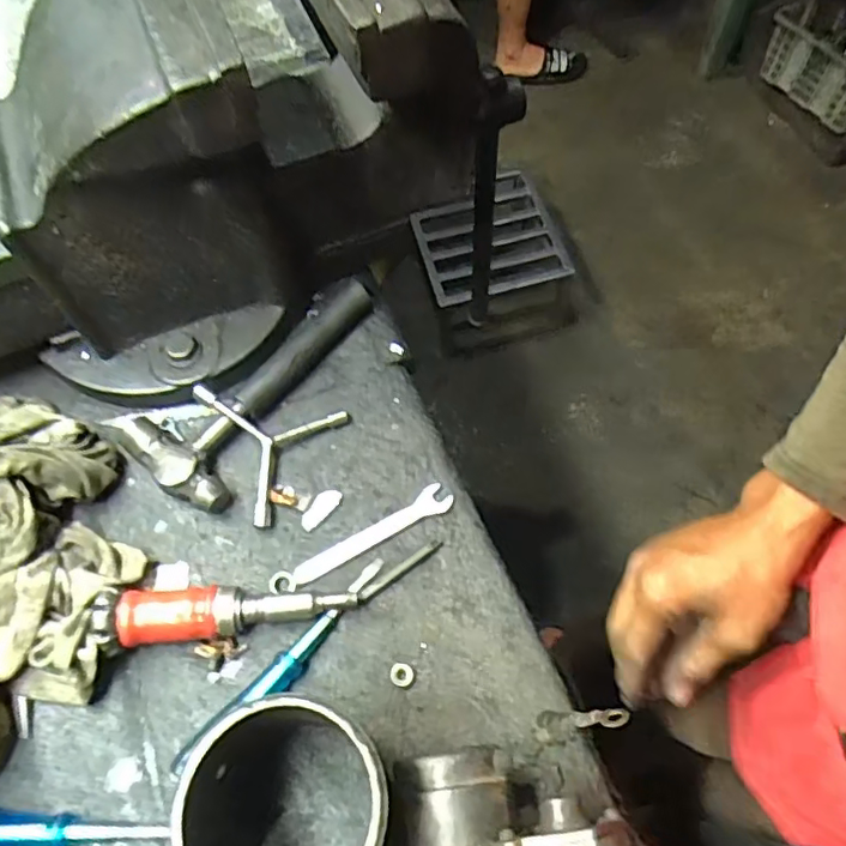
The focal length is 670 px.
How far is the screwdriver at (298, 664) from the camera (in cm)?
48.5
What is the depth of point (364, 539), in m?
0.526
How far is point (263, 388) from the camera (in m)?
0.565
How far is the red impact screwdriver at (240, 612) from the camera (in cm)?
48.9
